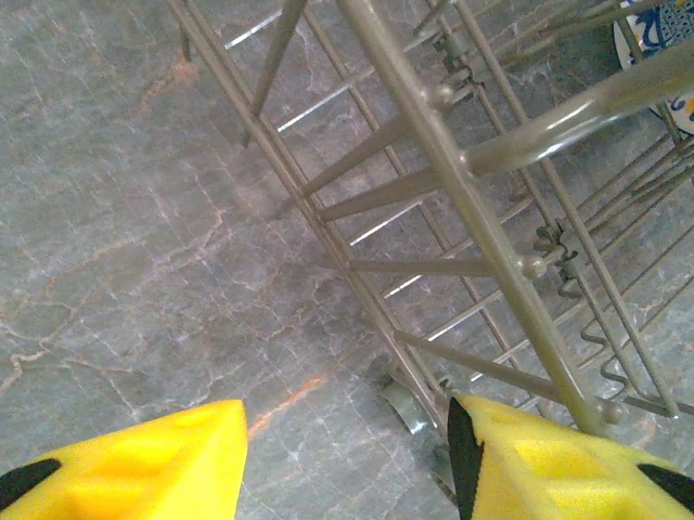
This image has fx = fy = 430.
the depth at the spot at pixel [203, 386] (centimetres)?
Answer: Approx. 20.3 cm
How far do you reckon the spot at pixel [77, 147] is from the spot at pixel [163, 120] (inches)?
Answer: Approx. 1.5 in
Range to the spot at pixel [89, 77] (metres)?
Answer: Approx. 0.191 m
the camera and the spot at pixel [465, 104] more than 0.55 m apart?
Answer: Nope
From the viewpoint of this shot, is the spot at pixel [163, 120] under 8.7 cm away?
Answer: Nope
